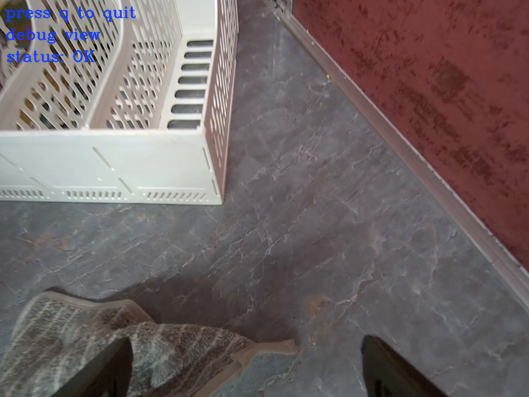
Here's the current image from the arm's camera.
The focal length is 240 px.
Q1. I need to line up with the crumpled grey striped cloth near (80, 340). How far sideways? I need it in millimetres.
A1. 100 mm to the left

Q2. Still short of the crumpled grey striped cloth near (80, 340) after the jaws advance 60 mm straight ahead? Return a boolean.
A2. false

